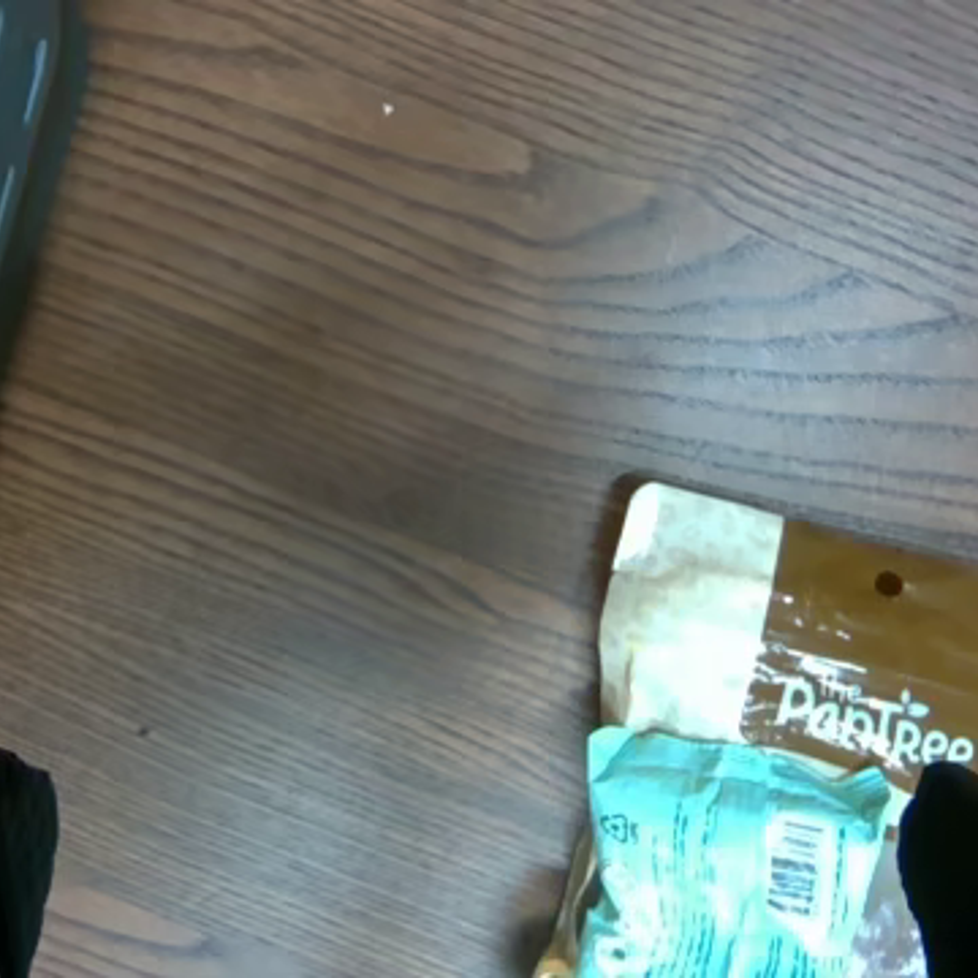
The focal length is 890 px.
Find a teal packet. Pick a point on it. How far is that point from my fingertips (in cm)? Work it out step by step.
Where the fingertips would meet: pixel (456, 804), depth ≈ 9.5 cm
Teal packet: pixel (737, 838), depth ≈ 23.6 cm
Forward = object depth - fingertip depth = 23.6 - 9.5 = 14.1 cm
Right of the fingertips ≈ 7.4 cm
Down from the fingertips ≈ 5.9 cm
Straight-line distance = sqrt(forward^2 + right^2 + down^2) = sqrt(14.1^2 + 7.4^2 + 5.9^2) = 17.0 cm
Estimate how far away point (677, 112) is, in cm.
25.1
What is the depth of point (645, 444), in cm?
26.7
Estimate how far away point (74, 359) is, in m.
0.274
